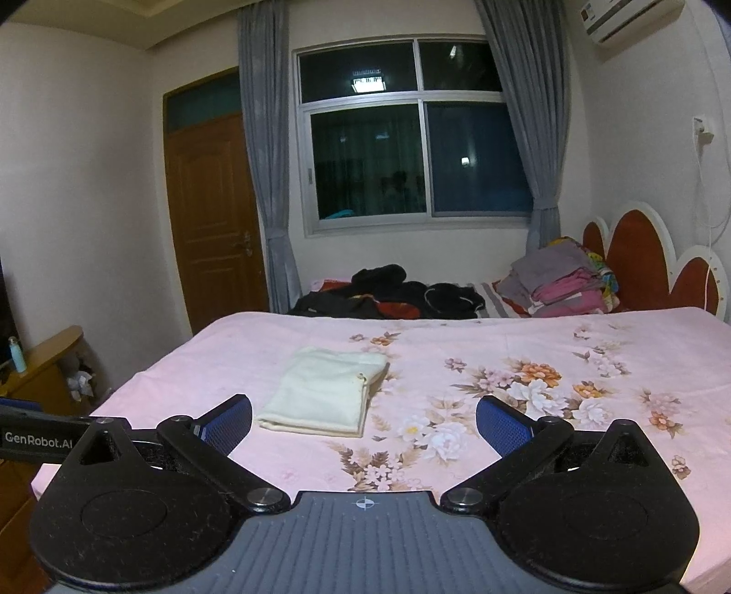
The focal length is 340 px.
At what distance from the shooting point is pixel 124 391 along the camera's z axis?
622mm

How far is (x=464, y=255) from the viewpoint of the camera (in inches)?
90.92

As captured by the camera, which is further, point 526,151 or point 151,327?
point 151,327

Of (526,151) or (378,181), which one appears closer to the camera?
(526,151)

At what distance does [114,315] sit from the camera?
6.620 ft

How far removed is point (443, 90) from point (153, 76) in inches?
98.53

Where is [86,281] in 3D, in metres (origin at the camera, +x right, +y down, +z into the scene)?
(-1.856, -0.228, 1.729)

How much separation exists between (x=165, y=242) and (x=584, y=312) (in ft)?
10.195

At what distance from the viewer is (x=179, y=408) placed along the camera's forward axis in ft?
1.944

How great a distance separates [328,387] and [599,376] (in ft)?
1.928

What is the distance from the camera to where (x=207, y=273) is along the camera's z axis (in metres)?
2.605

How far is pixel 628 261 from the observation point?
146.3 cm

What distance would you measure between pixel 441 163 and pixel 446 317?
1216 millimetres

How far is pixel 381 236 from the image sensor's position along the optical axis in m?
2.361

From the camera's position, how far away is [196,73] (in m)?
2.039

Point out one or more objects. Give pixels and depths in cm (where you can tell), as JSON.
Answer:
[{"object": "folded cream cloth", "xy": [326, 389], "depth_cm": 61.1}, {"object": "air conditioner", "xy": [630, 18]}]

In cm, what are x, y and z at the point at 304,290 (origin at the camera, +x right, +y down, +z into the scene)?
(-42.8, -18.4, 251.2)

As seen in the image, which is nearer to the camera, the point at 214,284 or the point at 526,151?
the point at 526,151
